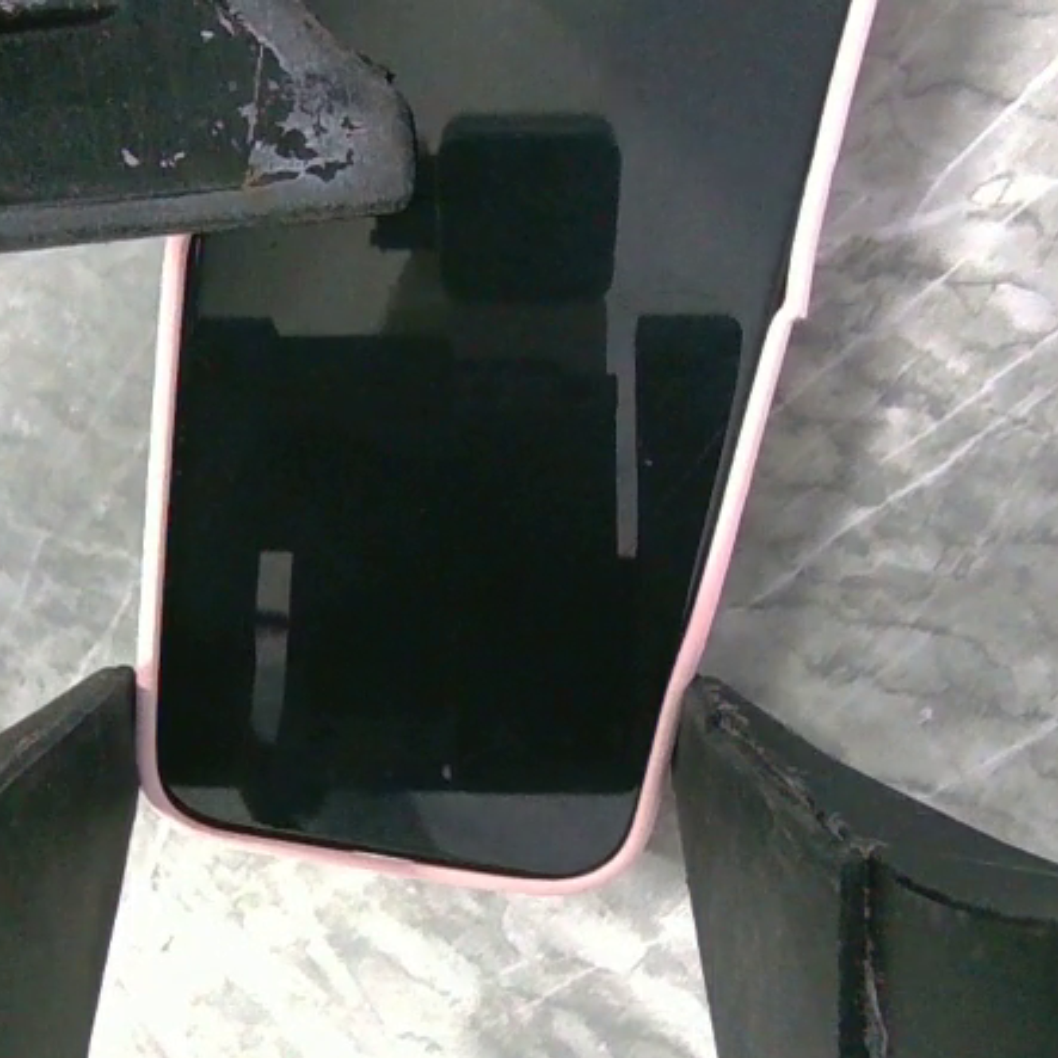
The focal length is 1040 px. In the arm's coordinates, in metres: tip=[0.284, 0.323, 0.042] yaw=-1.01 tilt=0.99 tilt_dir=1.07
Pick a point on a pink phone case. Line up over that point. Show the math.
Pink phone case: at (366, 860)
Going straight down, the gripper lands at: (418, 698)
Gap right in the image ≈ -0.004 m
Gap up in the image ≈ -0.023 m
Image right, in the arm's axes = (cos(yaw), sin(yaw)) = (cos(-1.01), sin(-1.01)) = (0.532, -0.847)
Image up, in the arm's axes = (-sin(yaw), cos(yaw)) = (0.847, 0.532)
Move = gap right * image right + gap up * image up = -0.004 * (0.532, -0.847) + (-0.023) * (0.847, 0.532) = (-0.022, -0.009) m
New position = tip + move = (0.284, 0.323) + (-0.022, -0.009) = (0.262, 0.314) m
Distance to move = sqrt((-0.022)^2 + (-0.009)^2) = 0.024 m
Lined up to begin with (within 0.02 m)? 0.024 >= 0.02, so no
